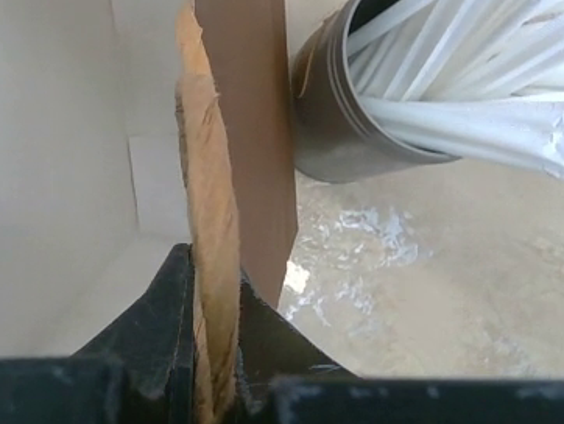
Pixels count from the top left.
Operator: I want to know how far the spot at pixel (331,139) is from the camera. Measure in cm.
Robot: 36 cm.
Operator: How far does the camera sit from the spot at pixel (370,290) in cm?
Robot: 47 cm.
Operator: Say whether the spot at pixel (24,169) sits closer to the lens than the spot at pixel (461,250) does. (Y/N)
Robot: Y.
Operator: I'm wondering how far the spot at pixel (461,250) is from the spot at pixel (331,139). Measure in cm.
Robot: 19 cm.
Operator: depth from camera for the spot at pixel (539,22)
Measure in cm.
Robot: 27 cm.
